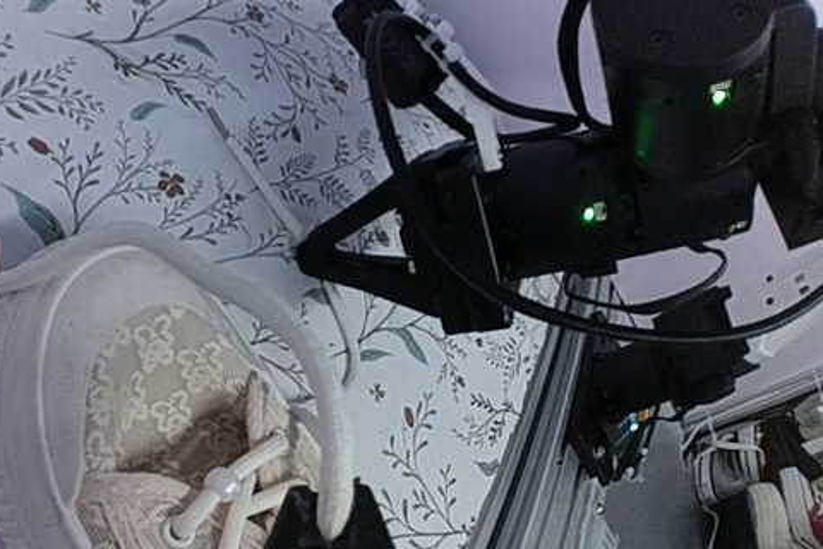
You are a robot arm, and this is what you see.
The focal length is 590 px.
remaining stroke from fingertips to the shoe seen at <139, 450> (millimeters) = 46
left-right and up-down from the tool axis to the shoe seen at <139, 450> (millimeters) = left by 54, then down by 40
